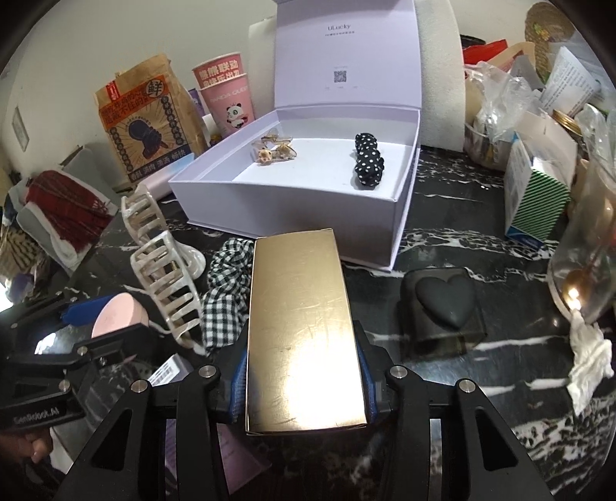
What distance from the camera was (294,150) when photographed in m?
0.329

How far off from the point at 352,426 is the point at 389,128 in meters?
0.330

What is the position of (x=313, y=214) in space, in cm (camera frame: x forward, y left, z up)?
(15.7, -0.3, 2.4)

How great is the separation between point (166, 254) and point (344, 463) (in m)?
0.166

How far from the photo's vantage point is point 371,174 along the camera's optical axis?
21.7 centimetres

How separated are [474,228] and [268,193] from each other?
177mm

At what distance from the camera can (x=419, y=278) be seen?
11.8cm

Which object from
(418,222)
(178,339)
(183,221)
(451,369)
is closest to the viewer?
(451,369)

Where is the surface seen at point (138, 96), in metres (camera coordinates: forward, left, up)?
(0.258, 0.280, 0.264)

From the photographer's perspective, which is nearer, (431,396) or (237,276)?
(431,396)

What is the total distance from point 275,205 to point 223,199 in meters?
0.055

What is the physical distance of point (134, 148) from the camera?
1.039 feet

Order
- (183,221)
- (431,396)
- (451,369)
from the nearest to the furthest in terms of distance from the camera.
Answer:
1. (431,396)
2. (451,369)
3. (183,221)

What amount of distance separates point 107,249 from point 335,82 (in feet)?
1.374

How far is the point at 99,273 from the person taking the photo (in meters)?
0.233

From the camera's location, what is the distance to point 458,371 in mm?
104

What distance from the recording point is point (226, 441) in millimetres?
86

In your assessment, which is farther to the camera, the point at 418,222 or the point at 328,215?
the point at 418,222

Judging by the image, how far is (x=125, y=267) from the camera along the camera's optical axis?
0.227m

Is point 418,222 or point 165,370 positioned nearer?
point 165,370

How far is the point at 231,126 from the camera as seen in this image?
35.4cm

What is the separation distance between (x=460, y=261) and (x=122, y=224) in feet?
1.509

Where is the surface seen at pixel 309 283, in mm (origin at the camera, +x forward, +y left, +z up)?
(108, -1, -15)
